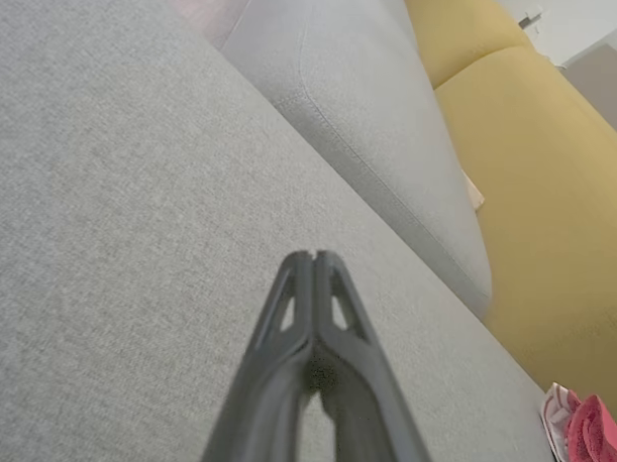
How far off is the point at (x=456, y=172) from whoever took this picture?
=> 40.4 in
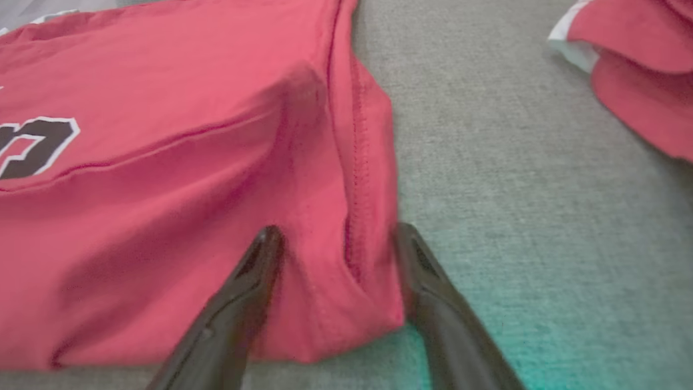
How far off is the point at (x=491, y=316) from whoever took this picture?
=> 3.4 in
